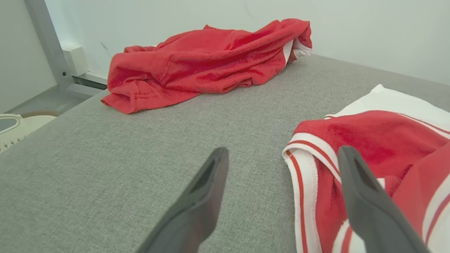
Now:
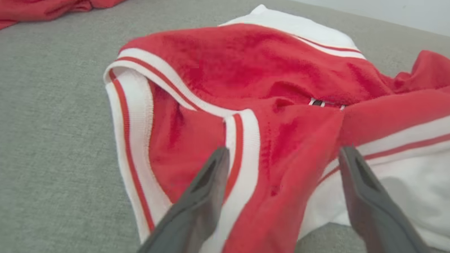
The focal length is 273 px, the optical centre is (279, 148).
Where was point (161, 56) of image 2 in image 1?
[326, 140]
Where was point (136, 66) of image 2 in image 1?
[309, 149]
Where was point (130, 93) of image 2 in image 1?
[303, 168]
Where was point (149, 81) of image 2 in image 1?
[316, 159]
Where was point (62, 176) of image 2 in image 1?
[254, 225]
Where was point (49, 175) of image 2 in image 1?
[246, 223]
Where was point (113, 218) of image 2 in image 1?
out of view
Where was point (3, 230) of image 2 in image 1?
out of view
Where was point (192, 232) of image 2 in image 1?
on the gripper
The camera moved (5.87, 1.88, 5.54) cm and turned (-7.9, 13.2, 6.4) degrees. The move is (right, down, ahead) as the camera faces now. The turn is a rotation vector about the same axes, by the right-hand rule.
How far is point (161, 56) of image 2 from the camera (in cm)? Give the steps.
Match in image 1: (326, 140)
Lens distortion: small
With the camera's turn undone = (326, 140) rotated by (7.9, -13.2, -6.4) degrees = (260, 100)
Disparity in x = 260 - 161 = 99 px
Pixels from centre = 260 - 279 = -19 px
Depth = (focal length × move right - pixels from centre × move ahead) / disparity = (273 × 5.87 - (-19) × 5.54) / 99 = (1602.51 - (-105.26)) / 99 = 1707.77 / 99 = 17.3 cm
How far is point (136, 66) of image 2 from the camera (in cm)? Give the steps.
Match in image 1: (309, 149)
Lens distortion: small
With the camera's turn undone = (309, 149) rotated by (7.9, -13.2, -6.4) degrees = (244, 111)
Disparity in x = 244 - 136 = 108 px
Pixels from centre = 244 - 279 = -35 px
Depth = (focal length × move right - pixels from centre × move ahead) / disparity = (273 × 5.87 - (-35) × 5.54) / 108 = (1602.51 - (-193.9)) / 108 = 1796.41 / 108 = 16.6 cm
